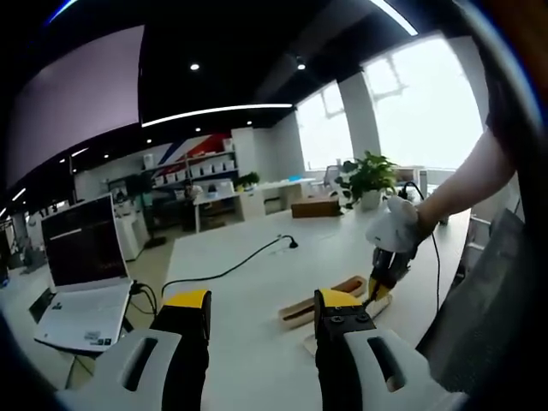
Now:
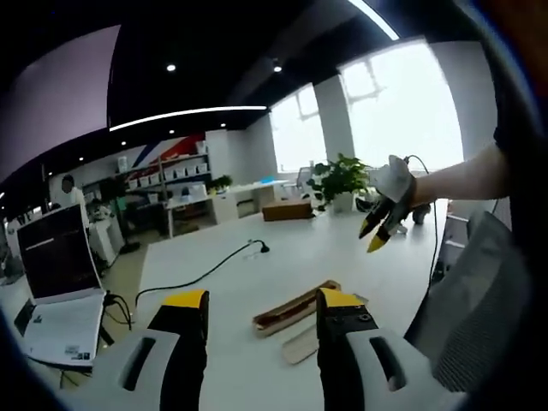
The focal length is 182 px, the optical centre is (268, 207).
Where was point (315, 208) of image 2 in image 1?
[343, 206]
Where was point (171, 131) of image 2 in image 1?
[197, 129]
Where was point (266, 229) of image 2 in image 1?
[294, 226]
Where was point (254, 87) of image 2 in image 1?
[280, 85]
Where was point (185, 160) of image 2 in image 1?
[212, 157]
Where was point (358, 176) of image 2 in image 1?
[385, 175]
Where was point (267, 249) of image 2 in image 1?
[296, 245]
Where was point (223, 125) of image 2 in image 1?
[249, 123]
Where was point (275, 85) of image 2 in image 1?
[300, 82]
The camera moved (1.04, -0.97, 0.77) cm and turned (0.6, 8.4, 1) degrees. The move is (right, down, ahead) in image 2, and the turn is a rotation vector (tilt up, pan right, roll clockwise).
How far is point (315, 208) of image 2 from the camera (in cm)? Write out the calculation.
Match in image 1: (343, 206)
Lens distortion: small
With the camera's turn undone = (343, 206) rotated by (-0.6, -8.4, -1) degrees = (313, 207)
Disparity in x = 313 - 315 = -2 px, too small to triangulate
Estimated depth ≈ 109.1 cm
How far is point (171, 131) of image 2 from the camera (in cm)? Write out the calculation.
Match in image 1: (197, 129)
Lens distortion: too large to triangulate
Estimated depth ≈ 519.9 cm
